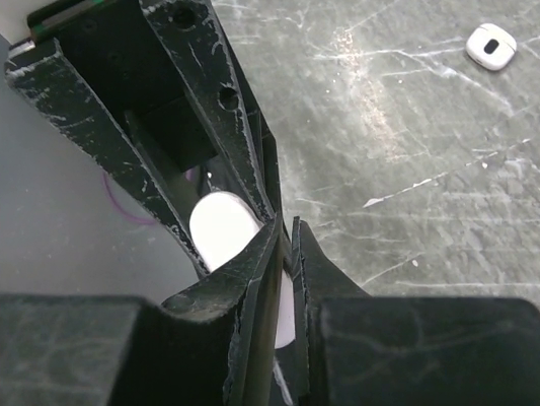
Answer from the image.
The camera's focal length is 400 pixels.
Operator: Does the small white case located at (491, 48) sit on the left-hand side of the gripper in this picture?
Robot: no
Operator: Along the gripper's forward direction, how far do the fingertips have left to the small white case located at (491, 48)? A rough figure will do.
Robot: 33 centimeters
